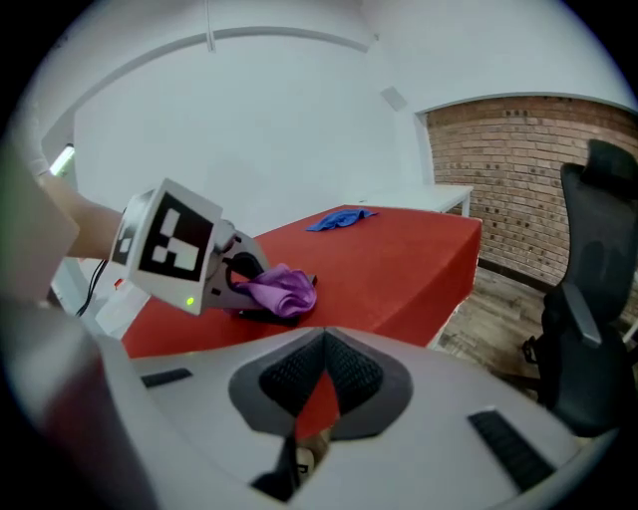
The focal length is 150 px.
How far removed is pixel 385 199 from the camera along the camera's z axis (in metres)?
0.85

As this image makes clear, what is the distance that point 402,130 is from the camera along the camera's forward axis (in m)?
1.02

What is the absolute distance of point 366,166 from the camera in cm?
100.1

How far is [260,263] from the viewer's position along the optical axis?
0.660 ft

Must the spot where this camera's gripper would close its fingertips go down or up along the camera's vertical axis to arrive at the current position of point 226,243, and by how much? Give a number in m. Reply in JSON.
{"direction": "up", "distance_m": 0.062}

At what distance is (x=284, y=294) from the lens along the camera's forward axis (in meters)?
0.18

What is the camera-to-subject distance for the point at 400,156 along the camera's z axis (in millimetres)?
1116

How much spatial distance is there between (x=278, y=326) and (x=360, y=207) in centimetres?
75.6

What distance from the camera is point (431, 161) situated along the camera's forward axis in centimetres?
112.7

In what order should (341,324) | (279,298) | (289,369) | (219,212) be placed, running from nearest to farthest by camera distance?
(289,369), (219,212), (279,298), (341,324)

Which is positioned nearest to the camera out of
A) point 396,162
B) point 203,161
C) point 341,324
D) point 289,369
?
point 289,369

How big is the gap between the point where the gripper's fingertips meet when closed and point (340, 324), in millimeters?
114

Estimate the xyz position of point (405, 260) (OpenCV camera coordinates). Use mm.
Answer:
(178, 16, 296)

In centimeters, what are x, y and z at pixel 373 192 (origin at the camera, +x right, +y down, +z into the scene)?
(40.5, -46.8, 109.0)

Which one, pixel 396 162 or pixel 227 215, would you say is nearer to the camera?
pixel 227 215

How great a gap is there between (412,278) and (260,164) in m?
0.86

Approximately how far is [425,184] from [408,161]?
10.18 inches

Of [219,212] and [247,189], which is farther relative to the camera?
[247,189]

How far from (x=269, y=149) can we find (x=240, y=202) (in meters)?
0.33

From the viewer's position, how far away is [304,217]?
3.002 feet

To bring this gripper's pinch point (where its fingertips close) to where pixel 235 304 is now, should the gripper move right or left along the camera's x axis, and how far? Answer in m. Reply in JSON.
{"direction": "left", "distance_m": 0.094}

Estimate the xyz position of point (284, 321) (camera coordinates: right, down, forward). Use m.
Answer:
(-0.058, 0.108, 0.222)

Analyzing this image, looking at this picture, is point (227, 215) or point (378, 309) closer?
point (378, 309)

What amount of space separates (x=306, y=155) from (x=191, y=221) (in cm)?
90.8

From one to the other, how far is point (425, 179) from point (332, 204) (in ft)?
3.20

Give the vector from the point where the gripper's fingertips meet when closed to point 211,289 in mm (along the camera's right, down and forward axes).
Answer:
(-106, -15, 27)

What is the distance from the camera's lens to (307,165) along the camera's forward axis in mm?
827
